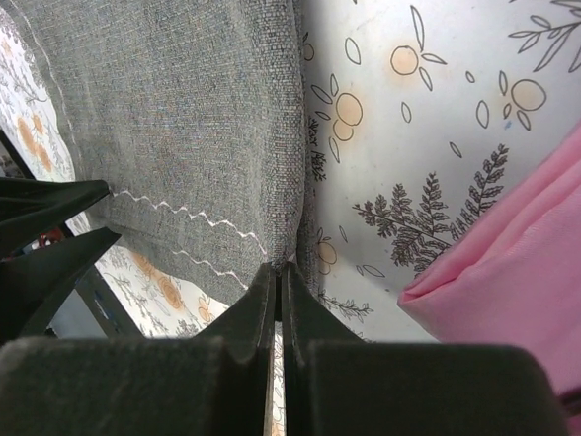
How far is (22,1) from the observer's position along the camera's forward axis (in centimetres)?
25.2

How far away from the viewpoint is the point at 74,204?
23.6cm

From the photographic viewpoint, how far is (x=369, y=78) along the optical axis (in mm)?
121

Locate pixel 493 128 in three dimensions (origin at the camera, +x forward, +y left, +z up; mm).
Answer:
(102, -53, 24)

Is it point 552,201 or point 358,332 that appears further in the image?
point 358,332

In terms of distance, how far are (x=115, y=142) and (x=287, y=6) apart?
166mm

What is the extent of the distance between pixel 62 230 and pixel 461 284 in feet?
1.45

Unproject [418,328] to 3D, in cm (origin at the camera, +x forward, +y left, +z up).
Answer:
(14.3, -4.7, -4.1)

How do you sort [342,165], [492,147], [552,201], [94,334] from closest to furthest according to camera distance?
[552,201] < [492,147] < [342,165] < [94,334]

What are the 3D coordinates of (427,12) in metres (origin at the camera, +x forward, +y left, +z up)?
(0.103, -0.036, 0.054)

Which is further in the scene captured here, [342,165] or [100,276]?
[100,276]

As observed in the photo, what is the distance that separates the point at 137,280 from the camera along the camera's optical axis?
0.33 meters

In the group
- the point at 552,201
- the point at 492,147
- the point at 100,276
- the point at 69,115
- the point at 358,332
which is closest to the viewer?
the point at 552,201

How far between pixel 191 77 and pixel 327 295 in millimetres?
114

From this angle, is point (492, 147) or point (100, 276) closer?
point (492, 147)

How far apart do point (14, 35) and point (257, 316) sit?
0.36m

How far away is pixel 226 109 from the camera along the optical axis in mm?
165

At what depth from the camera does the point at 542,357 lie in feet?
0.35

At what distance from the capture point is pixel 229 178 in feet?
0.59

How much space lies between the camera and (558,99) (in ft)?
0.30

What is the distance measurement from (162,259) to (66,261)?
0.06 meters

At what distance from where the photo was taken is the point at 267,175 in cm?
14.4
